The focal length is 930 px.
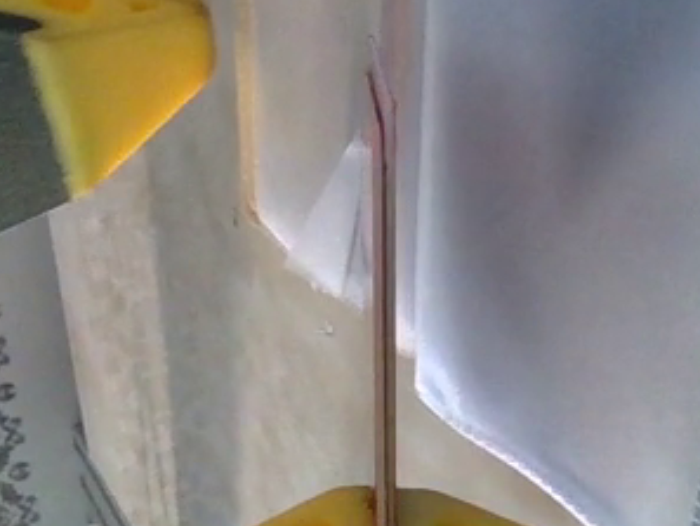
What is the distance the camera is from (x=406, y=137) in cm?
15.3

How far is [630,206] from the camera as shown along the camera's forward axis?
10.8cm

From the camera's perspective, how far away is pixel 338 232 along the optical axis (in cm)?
18.5

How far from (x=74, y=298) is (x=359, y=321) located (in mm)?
397

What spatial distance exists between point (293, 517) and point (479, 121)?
6.8 cm

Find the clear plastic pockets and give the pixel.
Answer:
[656,38]

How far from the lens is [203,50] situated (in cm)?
18.1

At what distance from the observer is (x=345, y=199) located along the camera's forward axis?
0.179m

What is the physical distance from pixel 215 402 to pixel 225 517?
1.84 inches

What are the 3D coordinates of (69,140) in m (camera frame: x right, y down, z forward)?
(-0.050, -0.022, 0.165)

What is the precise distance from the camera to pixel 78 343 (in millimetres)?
576

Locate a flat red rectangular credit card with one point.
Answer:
(378,272)

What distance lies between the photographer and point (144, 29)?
16.7cm

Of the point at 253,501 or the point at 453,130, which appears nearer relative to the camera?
the point at 453,130

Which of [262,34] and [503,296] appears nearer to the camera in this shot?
[503,296]

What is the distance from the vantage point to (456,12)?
0.134 meters

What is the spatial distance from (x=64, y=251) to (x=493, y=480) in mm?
447

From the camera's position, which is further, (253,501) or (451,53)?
(253,501)

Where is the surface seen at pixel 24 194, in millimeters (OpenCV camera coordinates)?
(-60, -13, 172)
